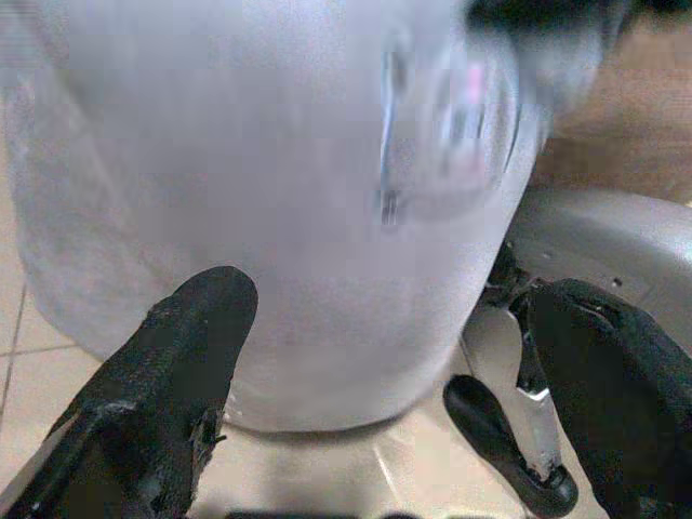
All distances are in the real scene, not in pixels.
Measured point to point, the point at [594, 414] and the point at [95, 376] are 8.1 cm apart.
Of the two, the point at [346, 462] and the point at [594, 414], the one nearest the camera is the point at [594, 414].
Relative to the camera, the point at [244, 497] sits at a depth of 48.7 cm.
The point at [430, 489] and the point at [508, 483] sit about 9.9 cm from each other.
